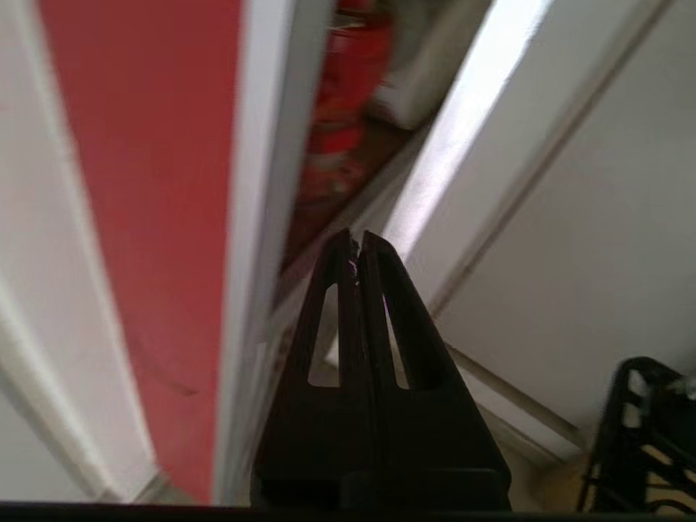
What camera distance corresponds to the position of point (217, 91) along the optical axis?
0.243 metres

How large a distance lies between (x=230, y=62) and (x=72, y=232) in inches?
9.76

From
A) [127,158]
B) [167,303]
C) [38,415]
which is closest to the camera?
[127,158]

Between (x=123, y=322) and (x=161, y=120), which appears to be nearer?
(x=161, y=120)

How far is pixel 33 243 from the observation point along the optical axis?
1.168 feet

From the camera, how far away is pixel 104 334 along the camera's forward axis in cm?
49.8

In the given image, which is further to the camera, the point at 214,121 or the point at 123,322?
the point at 123,322

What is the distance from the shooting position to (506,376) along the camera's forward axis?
4.531 ft

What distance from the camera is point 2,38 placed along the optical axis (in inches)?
10.34

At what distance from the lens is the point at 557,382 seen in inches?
51.35

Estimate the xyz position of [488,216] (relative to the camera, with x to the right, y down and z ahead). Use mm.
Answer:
(293, -94, 1014)

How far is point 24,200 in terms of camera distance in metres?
0.329

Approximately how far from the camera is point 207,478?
2.407 feet

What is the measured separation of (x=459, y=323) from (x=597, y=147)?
1.976ft

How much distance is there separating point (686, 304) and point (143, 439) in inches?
41.97

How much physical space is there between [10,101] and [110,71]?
0.249 ft

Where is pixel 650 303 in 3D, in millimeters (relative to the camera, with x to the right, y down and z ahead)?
(634, 89, 1028)

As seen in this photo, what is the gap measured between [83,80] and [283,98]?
0.503ft

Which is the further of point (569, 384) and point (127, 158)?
point (569, 384)

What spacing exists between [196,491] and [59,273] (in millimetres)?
593

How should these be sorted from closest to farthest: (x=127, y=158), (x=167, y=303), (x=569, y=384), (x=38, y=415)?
(x=127, y=158)
(x=167, y=303)
(x=38, y=415)
(x=569, y=384)

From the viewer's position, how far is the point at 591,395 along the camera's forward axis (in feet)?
4.176

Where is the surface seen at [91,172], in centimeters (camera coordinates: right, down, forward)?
(-19.8, -6.8, 35.0)
